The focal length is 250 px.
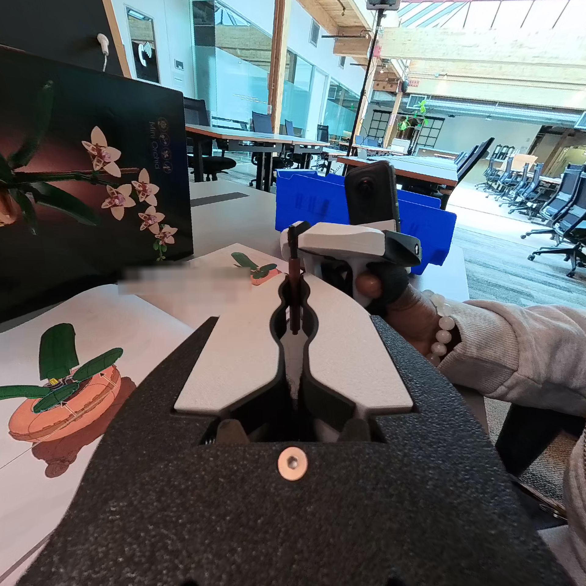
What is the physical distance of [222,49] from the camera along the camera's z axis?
438.2 cm

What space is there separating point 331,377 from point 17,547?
16.4 centimetres

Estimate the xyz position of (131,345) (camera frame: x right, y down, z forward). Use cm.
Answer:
(-13.7, 4.4, 20.8)

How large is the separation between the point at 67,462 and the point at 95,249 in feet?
0.629

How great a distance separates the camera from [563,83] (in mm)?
4576

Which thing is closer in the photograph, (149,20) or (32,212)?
(32,212)

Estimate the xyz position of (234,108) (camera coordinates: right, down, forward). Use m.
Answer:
(-1.150, -3.642, 4.861)

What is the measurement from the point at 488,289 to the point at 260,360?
102.10 inches

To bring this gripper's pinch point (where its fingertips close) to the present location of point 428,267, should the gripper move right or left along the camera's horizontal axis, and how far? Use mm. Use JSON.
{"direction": "right", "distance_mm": 255}

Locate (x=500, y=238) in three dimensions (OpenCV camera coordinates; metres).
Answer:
(2.877, -0.753, 3.416)

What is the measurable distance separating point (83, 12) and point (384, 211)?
15.52 inches

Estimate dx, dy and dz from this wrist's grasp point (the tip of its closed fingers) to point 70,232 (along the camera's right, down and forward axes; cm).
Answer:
(-20.3, -4.6, 8.0)

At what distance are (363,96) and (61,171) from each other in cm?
274.0

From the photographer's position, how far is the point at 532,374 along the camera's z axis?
8.32 inches

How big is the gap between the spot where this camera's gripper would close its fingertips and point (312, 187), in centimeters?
29.4

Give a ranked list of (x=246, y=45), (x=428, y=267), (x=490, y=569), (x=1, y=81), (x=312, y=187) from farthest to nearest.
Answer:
(x=246, y=45) → (x=428, y=267) → (x=312, y=187) → (x=1, y=81) → (x=490, y=569)

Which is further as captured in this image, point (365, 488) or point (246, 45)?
point (246, 45)

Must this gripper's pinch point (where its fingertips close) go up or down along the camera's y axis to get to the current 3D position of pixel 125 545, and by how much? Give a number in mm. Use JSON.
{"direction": "down", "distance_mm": 50}

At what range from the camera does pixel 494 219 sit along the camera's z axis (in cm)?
425.6

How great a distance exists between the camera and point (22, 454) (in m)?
0.136

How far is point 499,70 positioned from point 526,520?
7508mm

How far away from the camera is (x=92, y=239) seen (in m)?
0.241

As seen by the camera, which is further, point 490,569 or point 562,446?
point 562,446

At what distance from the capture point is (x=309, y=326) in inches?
3.93

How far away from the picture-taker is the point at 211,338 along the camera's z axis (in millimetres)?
86

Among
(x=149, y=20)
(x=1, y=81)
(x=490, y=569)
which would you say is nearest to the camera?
(x=490, y=569)

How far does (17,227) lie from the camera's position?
7.63 inches
